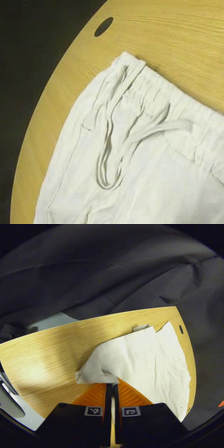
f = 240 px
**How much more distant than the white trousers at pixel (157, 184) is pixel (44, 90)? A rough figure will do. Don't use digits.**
Seventeen inches

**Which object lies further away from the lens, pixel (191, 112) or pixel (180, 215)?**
Pixel (191, 112)

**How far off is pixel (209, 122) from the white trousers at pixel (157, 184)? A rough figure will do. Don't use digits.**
Three inches

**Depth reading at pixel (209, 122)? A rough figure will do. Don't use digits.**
Six inches

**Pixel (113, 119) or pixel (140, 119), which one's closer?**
Pixel (140, 119)

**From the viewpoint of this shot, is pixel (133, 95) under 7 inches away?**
No

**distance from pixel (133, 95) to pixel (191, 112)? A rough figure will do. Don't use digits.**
Three inches

